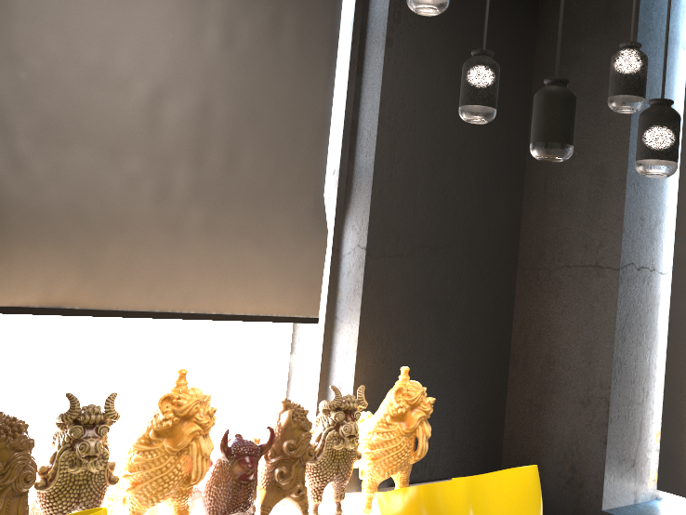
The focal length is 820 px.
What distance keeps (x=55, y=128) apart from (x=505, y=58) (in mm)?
2448

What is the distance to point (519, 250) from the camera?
4.65 metres

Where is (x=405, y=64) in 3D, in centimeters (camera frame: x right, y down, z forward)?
(32, -97, 408)

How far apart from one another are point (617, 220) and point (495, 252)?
2.31 feet

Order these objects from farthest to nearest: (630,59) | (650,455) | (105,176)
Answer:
(650,455), (105,176), (630,59)

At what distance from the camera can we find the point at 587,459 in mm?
4186

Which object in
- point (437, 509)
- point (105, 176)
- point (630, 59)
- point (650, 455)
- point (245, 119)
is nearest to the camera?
point (630, 59)

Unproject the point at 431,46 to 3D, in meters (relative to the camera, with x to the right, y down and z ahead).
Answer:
(0.46, -1.09, 4.18)

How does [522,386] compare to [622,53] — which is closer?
[622,53]

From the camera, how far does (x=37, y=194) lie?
3.26 meters

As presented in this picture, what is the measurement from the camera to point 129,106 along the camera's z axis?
348 cm

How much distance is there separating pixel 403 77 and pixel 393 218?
71 centimetres

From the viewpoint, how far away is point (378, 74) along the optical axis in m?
4.02

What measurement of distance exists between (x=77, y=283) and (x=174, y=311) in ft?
1.45

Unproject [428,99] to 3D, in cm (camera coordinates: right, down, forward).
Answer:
(44, -81, 418)

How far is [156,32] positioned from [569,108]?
1999 millimetres

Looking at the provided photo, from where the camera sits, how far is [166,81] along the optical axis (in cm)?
357

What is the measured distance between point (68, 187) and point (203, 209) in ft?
1.96

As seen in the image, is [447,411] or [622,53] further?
[447,411]

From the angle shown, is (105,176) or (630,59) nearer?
(630,59)

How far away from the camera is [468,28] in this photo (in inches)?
170

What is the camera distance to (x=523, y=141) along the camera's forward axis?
15.2 ft

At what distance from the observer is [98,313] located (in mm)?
3454
